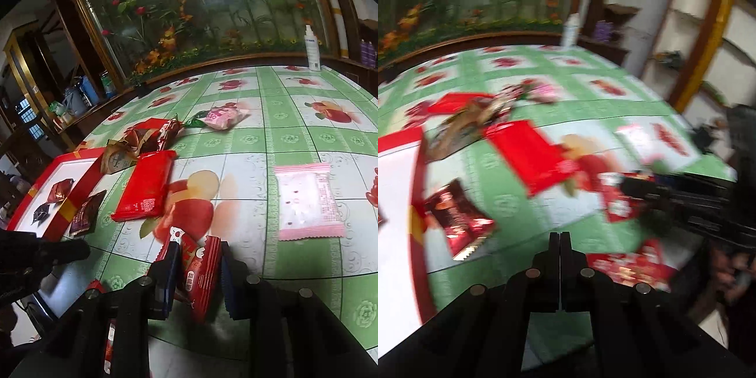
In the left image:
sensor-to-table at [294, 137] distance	188 mm
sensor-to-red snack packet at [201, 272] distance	93 mm
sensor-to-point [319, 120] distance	197 mm
